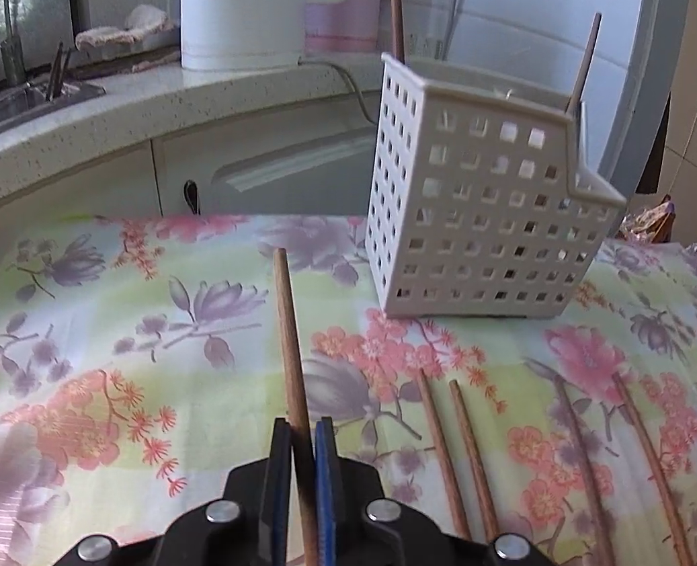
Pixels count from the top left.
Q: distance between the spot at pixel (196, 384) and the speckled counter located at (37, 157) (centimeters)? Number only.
24.1
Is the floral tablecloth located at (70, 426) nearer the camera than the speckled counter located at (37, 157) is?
yes
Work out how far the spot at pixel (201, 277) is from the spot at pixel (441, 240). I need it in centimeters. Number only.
16.1
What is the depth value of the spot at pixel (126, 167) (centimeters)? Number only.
35.5
